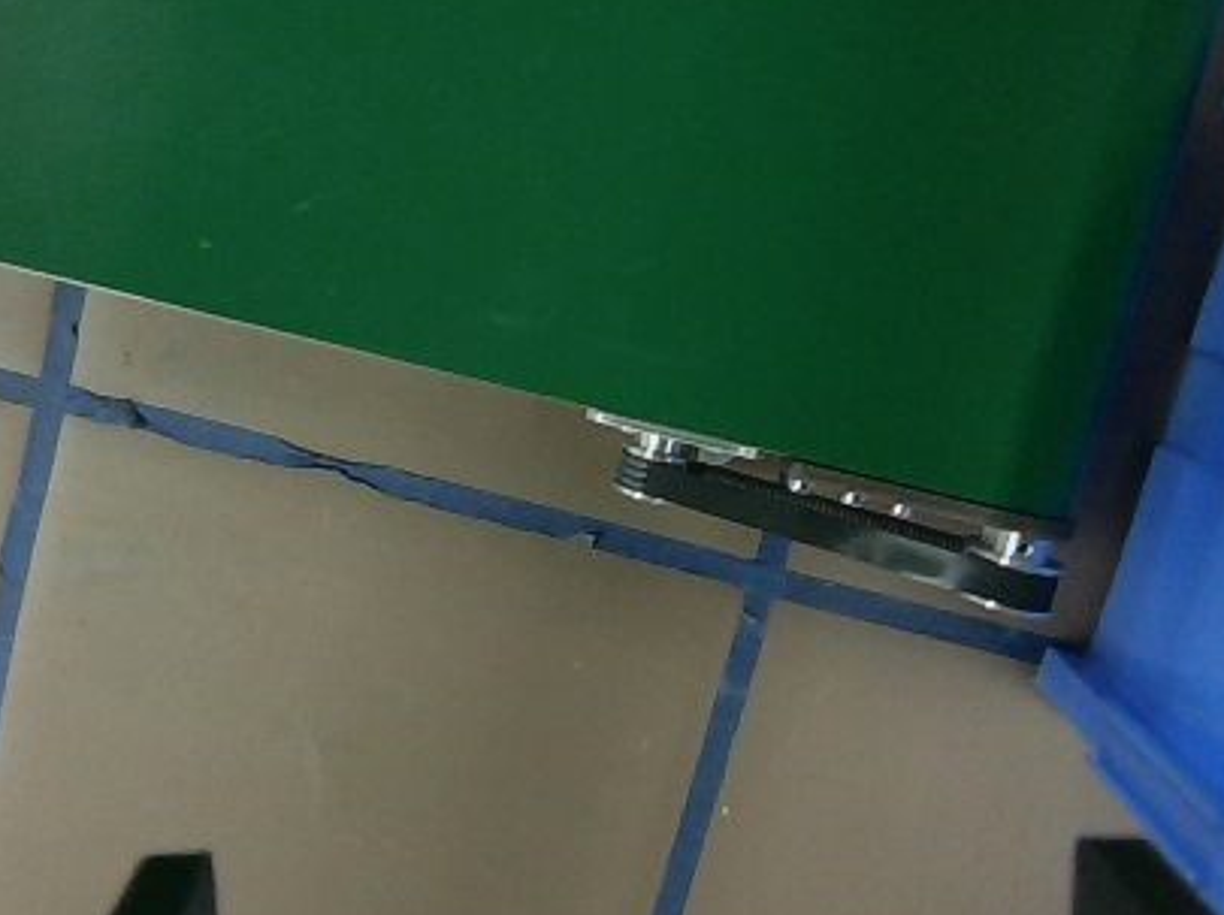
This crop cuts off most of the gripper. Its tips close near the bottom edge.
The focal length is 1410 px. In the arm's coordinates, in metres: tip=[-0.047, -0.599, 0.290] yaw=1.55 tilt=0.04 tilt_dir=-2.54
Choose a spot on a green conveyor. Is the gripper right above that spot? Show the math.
Green conveyor: at (569, 104)
Spot straight below the gripper: (595, 477)
Error right in the picture ≈ -0.006 m
Error up in the picture ≈ 0.111 m
Picture right, in the arm's axes = (cos(yaw), sin(yaw)) = (cos(1.55), sin(1.55)) = (0.021, 1.000)
Picture up, in the arm's axes = (-sin(yaw), cos(yaw)) = (-1.000, 0.021)
Move = error right · picture right + error up · picture up = -0.006 · (0.021, 1.000) + 0.111 · (-1.000, 0.021) = (-0.111, -0.004) m
Target = tip + move = (-0.047, -0.599) + (-0.111, -0.004) = (-0.158, -0.603) m
Length of the move = √((-0.111)² + (-0.004)²) = 0.111 m
Lined up (within 0.02 m)? 0.111 ≥ 0.02, so no
